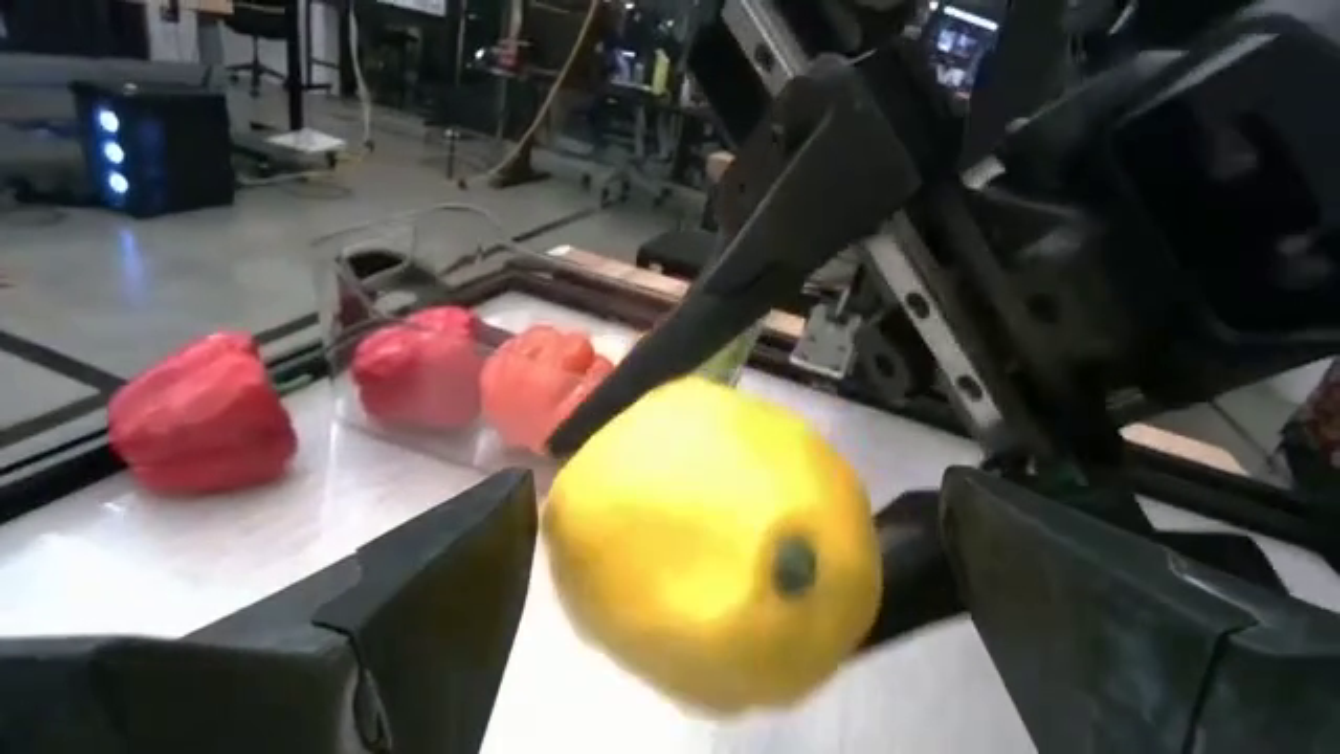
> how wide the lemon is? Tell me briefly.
54 mm
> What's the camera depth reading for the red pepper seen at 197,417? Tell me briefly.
It's about 318 mm away.
